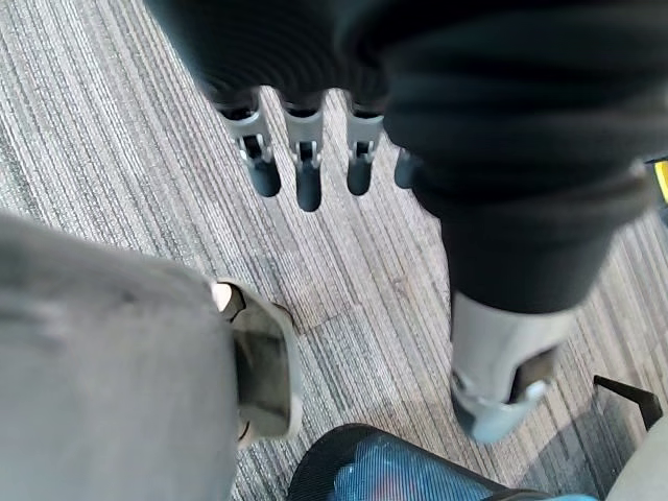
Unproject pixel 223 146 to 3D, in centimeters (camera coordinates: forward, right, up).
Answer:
(38.7, -14.9, 13.7)

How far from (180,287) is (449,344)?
1.543ft

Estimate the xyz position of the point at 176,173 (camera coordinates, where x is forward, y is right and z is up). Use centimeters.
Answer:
(35.9, -19.1, 9.6)

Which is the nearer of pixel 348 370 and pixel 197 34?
pixel 197 34

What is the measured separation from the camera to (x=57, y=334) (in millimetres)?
87

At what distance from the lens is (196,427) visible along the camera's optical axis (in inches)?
4.43

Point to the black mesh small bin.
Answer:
(318,475)

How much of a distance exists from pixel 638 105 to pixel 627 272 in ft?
3.23

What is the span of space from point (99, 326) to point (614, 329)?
929mm

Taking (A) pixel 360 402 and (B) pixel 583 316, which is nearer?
(A) pixel 360 402

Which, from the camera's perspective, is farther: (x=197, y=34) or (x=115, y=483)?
(x=115, y=483)

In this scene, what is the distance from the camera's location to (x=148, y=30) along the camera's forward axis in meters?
0.37

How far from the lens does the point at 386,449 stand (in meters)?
0.34

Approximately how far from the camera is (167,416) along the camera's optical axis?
105mm

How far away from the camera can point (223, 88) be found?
0.08 m

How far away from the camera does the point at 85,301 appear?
7.0 centimetres

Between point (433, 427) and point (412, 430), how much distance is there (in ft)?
0.12

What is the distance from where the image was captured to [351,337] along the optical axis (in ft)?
1.39
